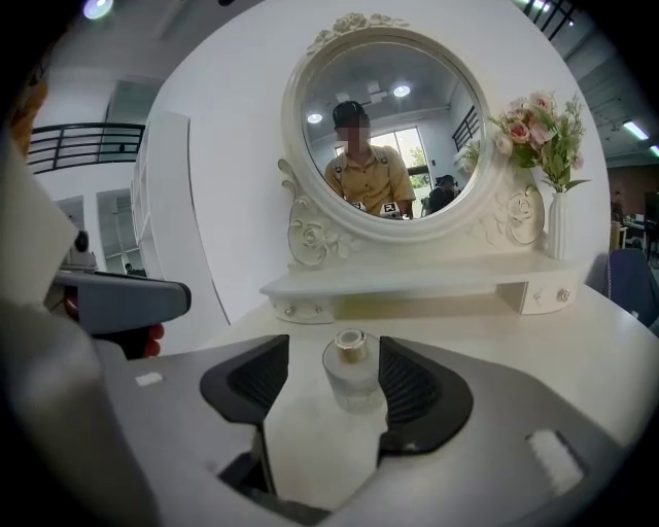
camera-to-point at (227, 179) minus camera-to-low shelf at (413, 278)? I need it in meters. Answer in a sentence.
The camera's distance to the point at (227, 179) is greater than its distance to the low shelf at (413, 278) by 0.237 m.
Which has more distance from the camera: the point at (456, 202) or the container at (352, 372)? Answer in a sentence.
Of the container at (352, 372) and the point at (456, 202), the more remote from the camera is the point at (456, 202).
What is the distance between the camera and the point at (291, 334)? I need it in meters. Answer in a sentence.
In this image, the depth of the point at (291, 334) is roughly 0.316 m.
